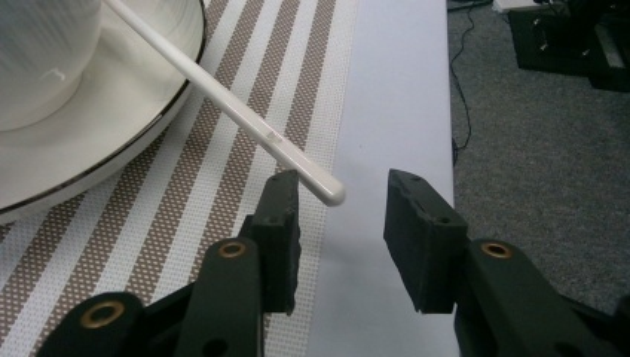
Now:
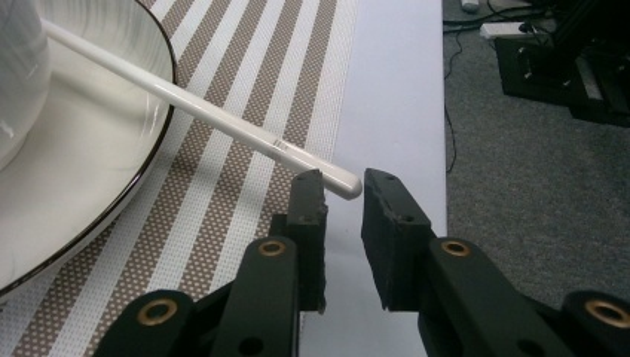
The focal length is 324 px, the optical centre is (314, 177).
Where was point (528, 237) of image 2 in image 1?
[547, 209]
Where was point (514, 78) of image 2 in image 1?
[530, 50]
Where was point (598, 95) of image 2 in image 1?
[620, 64]
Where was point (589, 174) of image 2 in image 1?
[611, 144]
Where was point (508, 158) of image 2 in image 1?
[525, 131]
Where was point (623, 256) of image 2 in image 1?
out of view
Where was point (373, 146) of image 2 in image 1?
[382, 79]
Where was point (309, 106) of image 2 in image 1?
[322, 49]
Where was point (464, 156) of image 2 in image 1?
[479, 132]
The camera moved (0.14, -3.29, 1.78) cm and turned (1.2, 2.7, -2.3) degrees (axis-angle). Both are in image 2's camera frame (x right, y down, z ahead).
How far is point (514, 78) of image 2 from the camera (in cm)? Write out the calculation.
In image 1: (530, 50)
Lens distortion: small
Corrected for the turn = (530, 50) rotated by (-1.2, -2.7, 2.3) degrees = (512, 69)
Parallax in y = 69 - 78 = -9 px, too small to triangulate
Depth by eye ≈ 112.2 cm
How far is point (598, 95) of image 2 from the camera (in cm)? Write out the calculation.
In image 1: (620, 64)
Lens distortion: small
Corrected for the turn = (620, 64) rotated by (-1.2, -2.7, 2.3) degrees = (594, 88)
Parallax in y = 88 - 95 = -7 px, too small to triangulate
Depth by eye ≈ 113.5 cm
